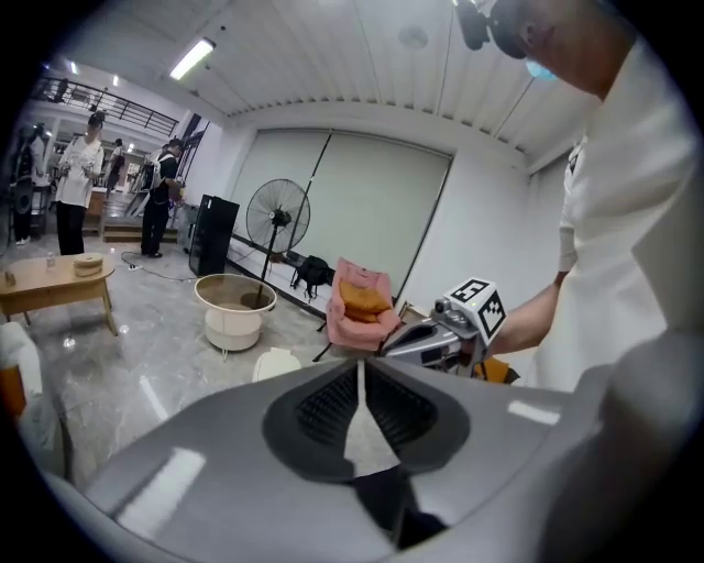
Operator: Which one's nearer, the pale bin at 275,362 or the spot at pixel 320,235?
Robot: pale bin at 275,362
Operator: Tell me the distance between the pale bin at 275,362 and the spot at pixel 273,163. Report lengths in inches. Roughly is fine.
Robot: 122
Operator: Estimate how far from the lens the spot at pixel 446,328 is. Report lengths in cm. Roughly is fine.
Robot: 22
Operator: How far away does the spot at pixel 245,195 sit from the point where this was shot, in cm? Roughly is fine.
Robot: 255
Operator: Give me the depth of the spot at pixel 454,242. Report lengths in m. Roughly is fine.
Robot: 1.64
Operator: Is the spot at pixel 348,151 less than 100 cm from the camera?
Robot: no
